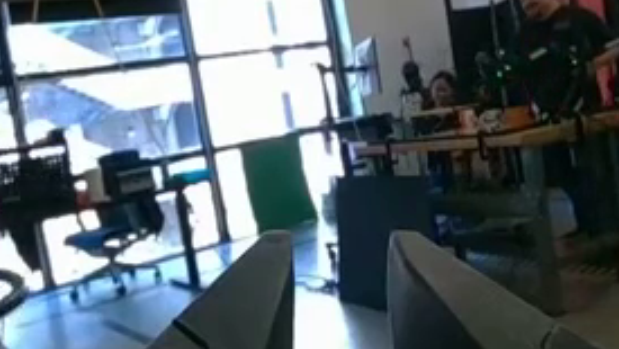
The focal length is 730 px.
is the point at (590,246) more distant from the lens than the point at (185,109)
No

Estimate the distance between the camera and the point at (113,179). In metres, please. Tell me briefly.
Roughly 2.80 m.

Straight-line distance, the point at (185,109) to the point at (350,5) (metres)? Tell me briefly.
Roughly 1.13 m.

What's the camera depth reading for the point at (212,118) (metres)? Tell me briefly.
Looks like 4.25 m.

How far apart are the point at (266,7) and the point at (113,179) in real space, point to point (metres)? Tell me briefly.
Roughly 1.96 m.

What's the camera depth reading for the point at (266,7) (metres)? Tell me briefly.
The camera is 4.40 m from the point at (266,7).

